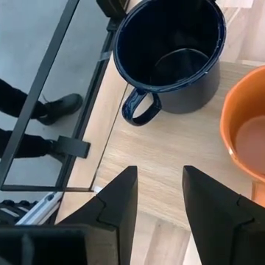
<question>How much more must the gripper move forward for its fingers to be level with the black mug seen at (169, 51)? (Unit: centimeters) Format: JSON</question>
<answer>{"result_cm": 20.1}</answer>
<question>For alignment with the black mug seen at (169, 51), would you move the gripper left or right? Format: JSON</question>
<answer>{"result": "right"}</answer>
